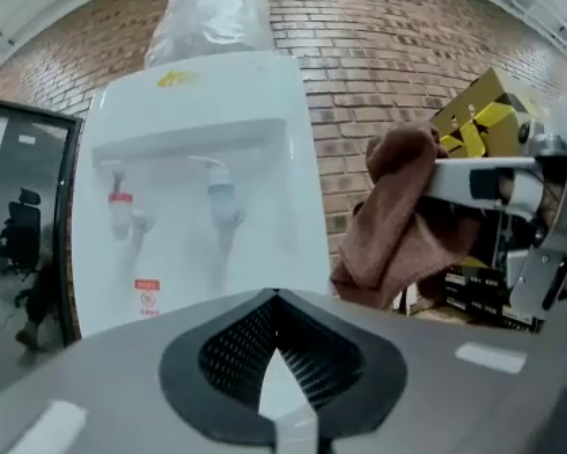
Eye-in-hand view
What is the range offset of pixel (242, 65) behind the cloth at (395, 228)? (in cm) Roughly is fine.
5 centimeters

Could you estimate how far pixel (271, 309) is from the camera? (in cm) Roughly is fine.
10 centimeters

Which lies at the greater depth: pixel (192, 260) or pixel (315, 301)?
Pixel (192, 260)

